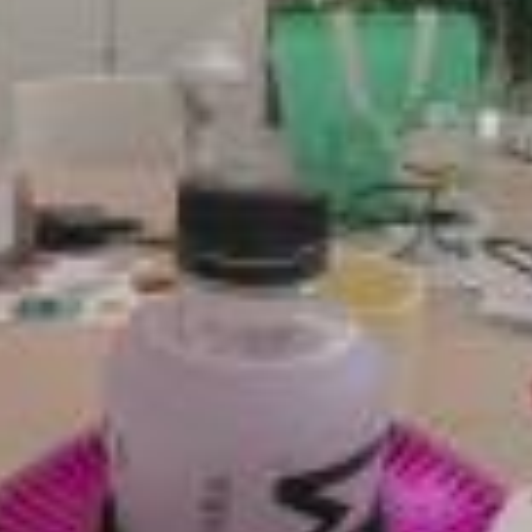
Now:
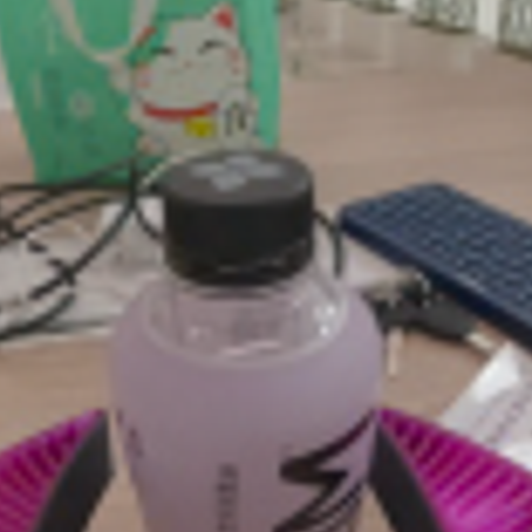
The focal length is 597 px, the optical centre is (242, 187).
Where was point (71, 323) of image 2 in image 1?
hidden
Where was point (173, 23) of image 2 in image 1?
[428, 104]
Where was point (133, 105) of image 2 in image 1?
[394, 162]
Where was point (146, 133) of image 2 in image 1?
[401, 183]
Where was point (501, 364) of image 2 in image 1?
out of view
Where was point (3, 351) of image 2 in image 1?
hidden
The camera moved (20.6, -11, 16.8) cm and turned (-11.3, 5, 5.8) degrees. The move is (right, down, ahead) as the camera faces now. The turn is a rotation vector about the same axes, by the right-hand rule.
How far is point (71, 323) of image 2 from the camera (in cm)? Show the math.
Match in image 1: hidden, so can't triangulate
Depth ≈ 35.6 cm
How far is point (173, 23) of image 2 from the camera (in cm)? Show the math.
Match in image 1: (428, 104)
Lens distortion: too large to triangulate
Depth ≈ 49.6 cm
